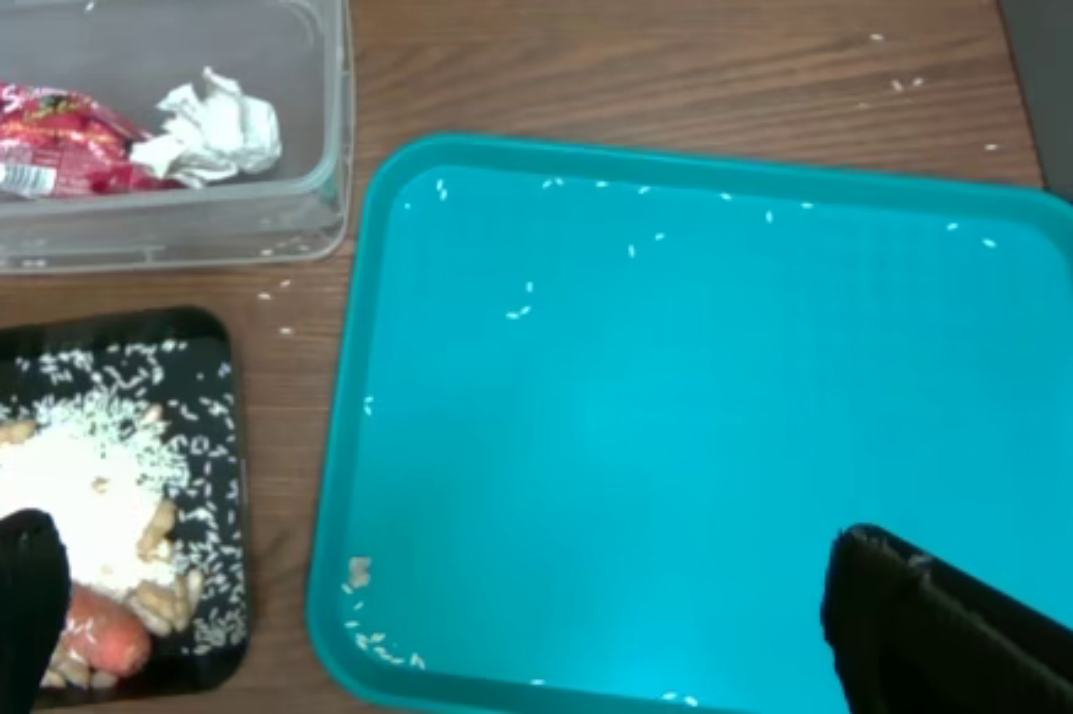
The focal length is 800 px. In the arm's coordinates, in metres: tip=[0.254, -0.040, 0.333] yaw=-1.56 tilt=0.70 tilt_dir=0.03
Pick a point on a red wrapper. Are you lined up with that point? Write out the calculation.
Red wrapper: pixel (57, 141)
Going straight down, the gripper lands at: (456, 493)
Offset right in the picture ~ -0.229 m
Offset up in the picture ~ 0.194 m
Picture right, in the arm's axes = (cos(yaw), sin(yaw)) = (cos(-1.56), sin(-1.56)) = (0.011, -1.000)
Picture up, in the arm's axes = (-sin(yaw), cos(yaw)) = (1.000, 0.011)
Move = offset right * picture right + offset up * picture up = -0.229 * (0.011, -1.000) + 0.194 * (1.000, 0.011) = (0.191, 0.231) m
New position = tip + move = (0.254, -0.040) + (0.191, 0.231) = (0.445, 0.191) m
Length of the move = sqrt(0.191**2 + 0.231**2) = 0.300 m
Lined up (within 0.02 m)? 0.300 >= 0.02, so no
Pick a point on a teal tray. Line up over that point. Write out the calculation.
Teal tray: pixel (701, 359)
Going straight down, the gripper lands at: (456, 493)
Offset right in the picture ~ 0.134 m
Offset up in the picture ~ 0.072 m
Picture right, in the arm's axes = (cos(yaw), sin(yaw)) = (cos(-1.56), sin(-1.56)) = (0.011, -1.000)
Picture up, in the arm's axes = (-sin(yaw), cos(yaw)) = (1.000, 0.011)
Move = offset right * picture right + offset up * picture up = 0.134 * (0.011, -1.000) + 0.072 * (1.000, 0.011) = (0.073, -0.133) m
New position = tip + move = (0.254, -0.040) + (0.073, -0.133) = (0.327, -0.173) m
Length of the move = sqrt(0.073**2 + (-0.133)**2) = 0.152 m
Already lined up (within 0.02 m)? 0.152 >= 0.02, so no
